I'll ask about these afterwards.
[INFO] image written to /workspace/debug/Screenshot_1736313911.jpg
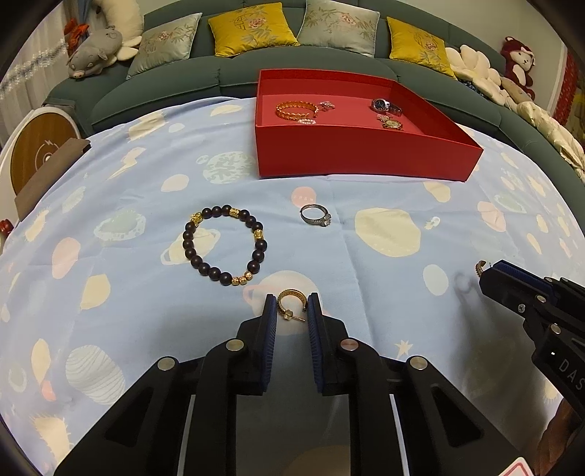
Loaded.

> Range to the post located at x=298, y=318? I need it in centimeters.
12.2 cm
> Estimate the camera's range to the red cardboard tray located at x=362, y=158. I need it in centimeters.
17.8 cm
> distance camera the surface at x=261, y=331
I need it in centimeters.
8.9 cm
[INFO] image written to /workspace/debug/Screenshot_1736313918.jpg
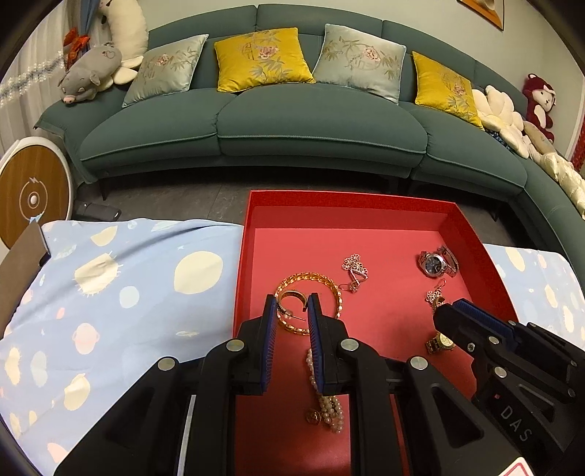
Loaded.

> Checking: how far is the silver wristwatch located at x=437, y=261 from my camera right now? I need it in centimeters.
20.0 cm
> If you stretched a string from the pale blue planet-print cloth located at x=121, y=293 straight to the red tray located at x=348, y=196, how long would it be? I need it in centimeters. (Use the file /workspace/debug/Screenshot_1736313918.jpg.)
24.9 cm
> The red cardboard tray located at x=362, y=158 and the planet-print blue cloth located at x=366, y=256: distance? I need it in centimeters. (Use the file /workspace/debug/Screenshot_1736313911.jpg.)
8.9 cm
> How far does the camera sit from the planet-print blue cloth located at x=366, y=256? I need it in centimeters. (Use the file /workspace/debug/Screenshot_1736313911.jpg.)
14.6 cm
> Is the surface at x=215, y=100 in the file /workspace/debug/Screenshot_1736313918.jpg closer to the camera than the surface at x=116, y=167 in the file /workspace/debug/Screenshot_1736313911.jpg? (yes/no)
no
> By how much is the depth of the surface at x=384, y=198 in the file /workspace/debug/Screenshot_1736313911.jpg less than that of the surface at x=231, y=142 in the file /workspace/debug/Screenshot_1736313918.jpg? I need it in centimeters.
46.4 cm
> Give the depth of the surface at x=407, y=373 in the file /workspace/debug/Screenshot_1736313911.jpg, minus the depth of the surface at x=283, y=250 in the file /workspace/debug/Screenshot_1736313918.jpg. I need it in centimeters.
-15.9 cm
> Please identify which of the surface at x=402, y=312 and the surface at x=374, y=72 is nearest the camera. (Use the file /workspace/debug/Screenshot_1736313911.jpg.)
the surface at x=402, y=312
